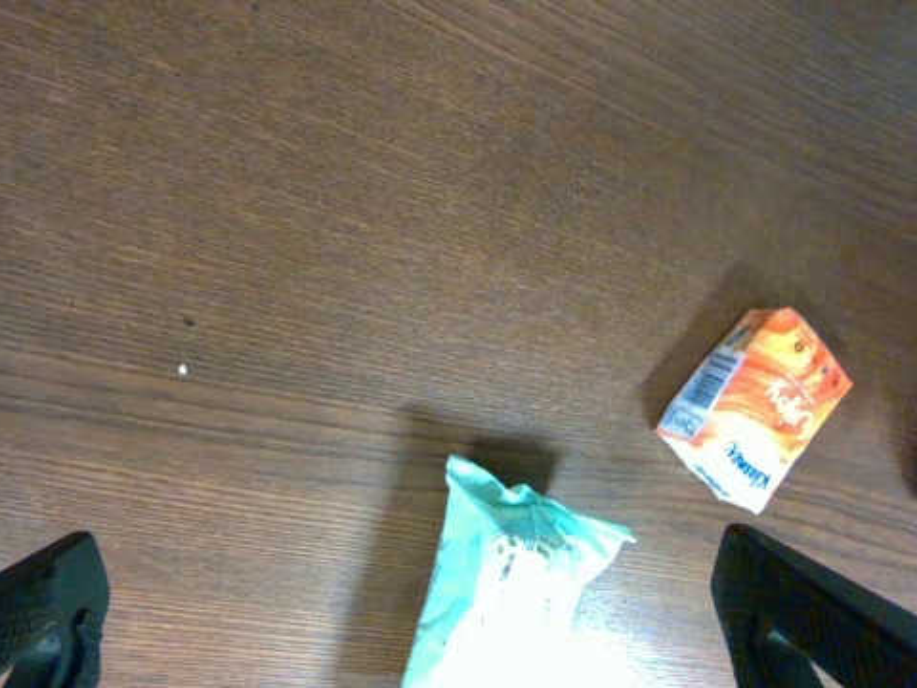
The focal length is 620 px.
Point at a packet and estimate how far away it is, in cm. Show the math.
Position in the image: (746, 413)
Edge pixels: (701, 477), (812, 329)
Apparent size = √((812 − 701)² + (477 − 329)²) = 185 px
Real size ≈ 8.0 cm
Distance from the camera = focal length × real size / apparent size = 620 × 8.0 / 185 = 26.8 cm
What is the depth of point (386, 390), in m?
0.24
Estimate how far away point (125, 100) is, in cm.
19.6
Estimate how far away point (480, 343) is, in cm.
24.4
